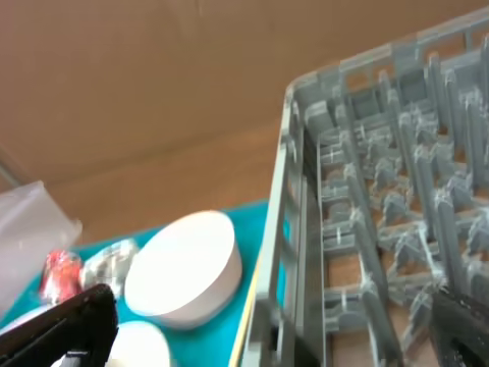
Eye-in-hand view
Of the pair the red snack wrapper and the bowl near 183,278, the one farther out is the red snack wrapper.
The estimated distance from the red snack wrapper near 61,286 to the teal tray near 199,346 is 25.3 centimetres.
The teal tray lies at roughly 29.2 centimetres from the camera.
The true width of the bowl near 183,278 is 10.9 centimetres.
